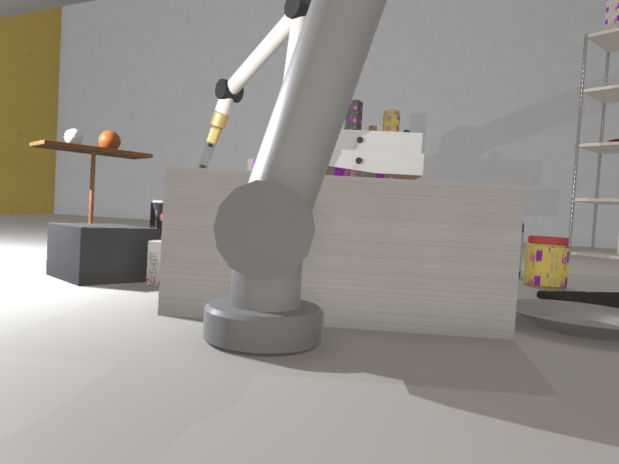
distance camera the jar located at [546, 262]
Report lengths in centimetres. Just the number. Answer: 101.4
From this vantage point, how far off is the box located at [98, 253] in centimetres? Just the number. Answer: 74.3
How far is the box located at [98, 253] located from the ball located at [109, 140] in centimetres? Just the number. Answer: 35.5
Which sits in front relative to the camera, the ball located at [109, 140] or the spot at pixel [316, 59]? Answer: spot at pixel [316, 59]
